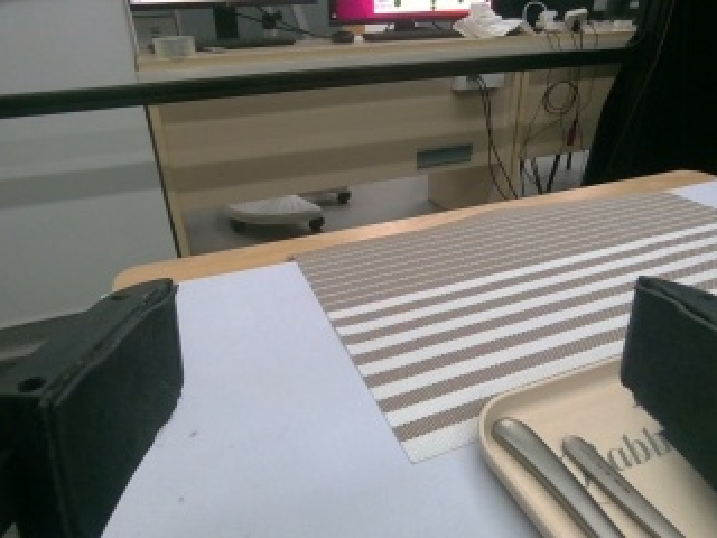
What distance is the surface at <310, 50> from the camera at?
130.9 cm
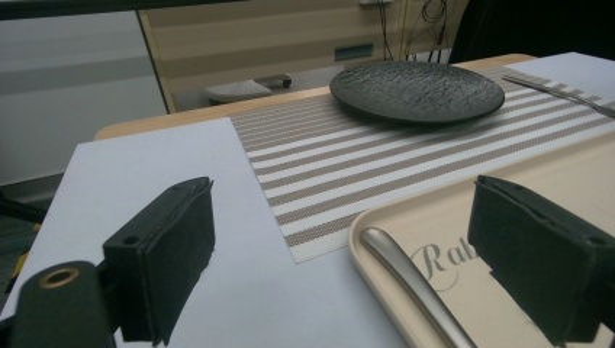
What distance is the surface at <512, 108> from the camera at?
38.3 cm
